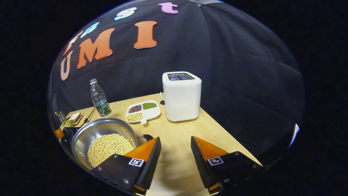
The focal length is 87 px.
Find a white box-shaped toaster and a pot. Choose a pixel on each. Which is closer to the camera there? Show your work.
White box-shaped toaster: at (181, 95), depth: about 25.3 cm
Pot: at (103, 130), depth: about 22.0 cm
Depths: 22.0 < 25.3
Closer to the camera: pot
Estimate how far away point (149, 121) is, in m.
0.32
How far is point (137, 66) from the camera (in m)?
0.54
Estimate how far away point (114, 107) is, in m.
0.43
